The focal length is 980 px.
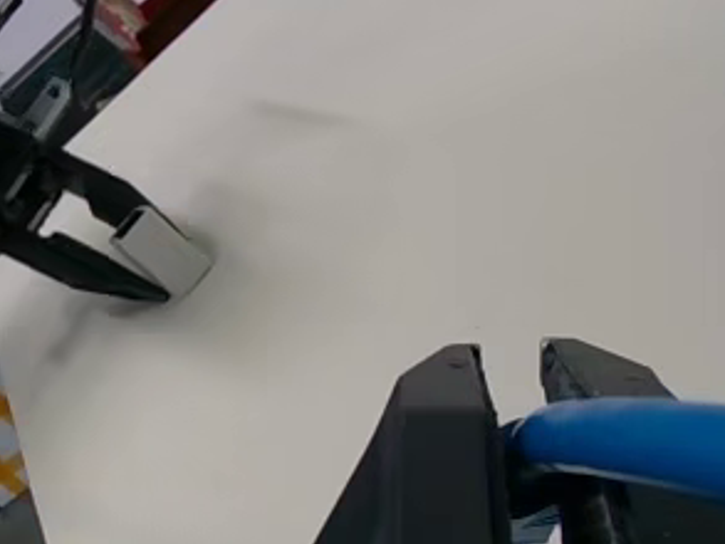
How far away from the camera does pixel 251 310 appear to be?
1.114ft

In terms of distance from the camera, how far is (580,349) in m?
0.094

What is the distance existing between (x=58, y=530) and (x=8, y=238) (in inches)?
4.69

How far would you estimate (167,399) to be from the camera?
337mm

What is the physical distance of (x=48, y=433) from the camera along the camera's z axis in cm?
37.6

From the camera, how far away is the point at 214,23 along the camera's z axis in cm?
61.7

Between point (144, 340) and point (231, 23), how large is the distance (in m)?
0.282

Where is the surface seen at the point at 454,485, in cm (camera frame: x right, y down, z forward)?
(0.7, 1.6, 7.0)

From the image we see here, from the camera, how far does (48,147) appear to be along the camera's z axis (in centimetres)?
39.0

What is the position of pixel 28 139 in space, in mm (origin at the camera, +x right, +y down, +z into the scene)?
(-127, -50, 381)

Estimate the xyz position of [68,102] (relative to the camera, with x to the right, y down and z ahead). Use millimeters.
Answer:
(-117, -67, 397)

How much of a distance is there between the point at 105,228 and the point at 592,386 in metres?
0.416

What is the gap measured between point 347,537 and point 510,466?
1.7 cm

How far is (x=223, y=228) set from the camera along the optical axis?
1.297ft

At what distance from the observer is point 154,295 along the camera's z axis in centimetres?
37.8

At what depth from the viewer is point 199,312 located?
1.187 ft
